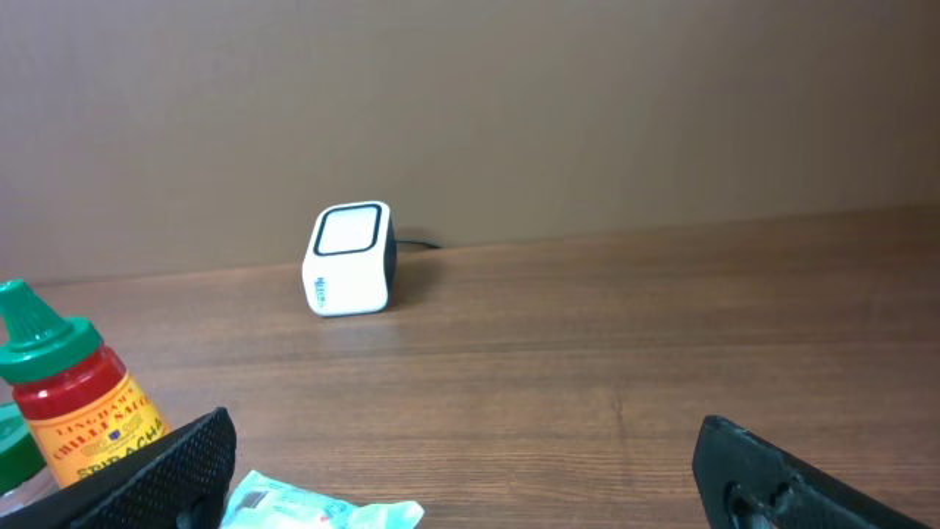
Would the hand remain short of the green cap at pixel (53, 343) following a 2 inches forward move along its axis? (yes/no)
yes
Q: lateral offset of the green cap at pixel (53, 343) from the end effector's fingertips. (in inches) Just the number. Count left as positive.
7.8
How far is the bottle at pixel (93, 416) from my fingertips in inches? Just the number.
9.3
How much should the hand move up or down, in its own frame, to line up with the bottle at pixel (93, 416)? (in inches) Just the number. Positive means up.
-3.8
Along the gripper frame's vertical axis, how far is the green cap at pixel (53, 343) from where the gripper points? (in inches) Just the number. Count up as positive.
-2.3
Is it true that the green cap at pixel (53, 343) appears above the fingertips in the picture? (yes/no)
yes
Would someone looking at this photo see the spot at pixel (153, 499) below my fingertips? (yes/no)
yes
